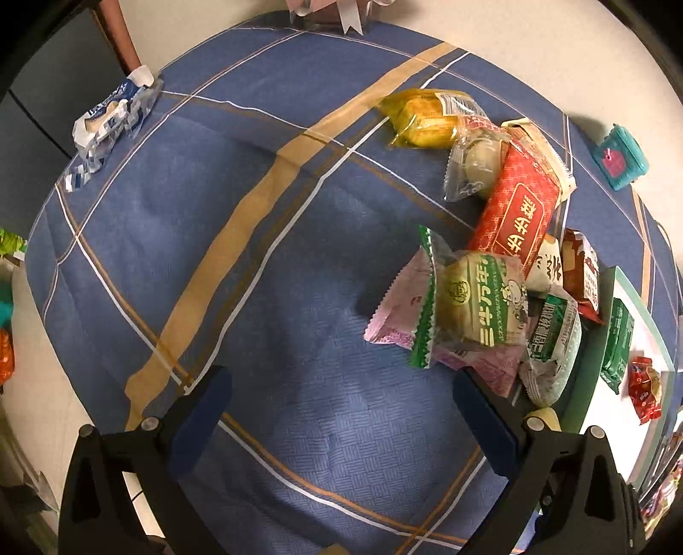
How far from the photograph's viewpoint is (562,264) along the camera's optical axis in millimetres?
165

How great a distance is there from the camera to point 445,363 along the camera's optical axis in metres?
0.137

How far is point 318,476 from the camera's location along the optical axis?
0.442 feet

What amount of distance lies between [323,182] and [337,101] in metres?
0.108

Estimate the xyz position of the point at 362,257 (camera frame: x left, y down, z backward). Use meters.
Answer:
(-0.014, -0.023, -0.168)

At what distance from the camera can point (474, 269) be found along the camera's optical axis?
0.364ft

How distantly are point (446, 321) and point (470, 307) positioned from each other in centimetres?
1.2

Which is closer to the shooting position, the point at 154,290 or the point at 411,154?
the point at 154,290

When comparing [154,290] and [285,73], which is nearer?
[154,290]

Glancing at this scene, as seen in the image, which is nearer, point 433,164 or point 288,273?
point 288,273

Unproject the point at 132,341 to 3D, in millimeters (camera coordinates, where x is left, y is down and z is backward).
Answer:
(158, 36, -151)

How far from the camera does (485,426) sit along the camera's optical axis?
0.242 ft

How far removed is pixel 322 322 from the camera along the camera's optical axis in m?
0.158

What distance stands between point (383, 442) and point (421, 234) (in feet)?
0.403

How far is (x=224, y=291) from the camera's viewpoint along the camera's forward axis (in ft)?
0.529

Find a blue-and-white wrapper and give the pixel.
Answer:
(113, 115)

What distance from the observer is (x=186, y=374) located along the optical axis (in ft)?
0.484

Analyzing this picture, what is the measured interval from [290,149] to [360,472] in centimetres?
24.1
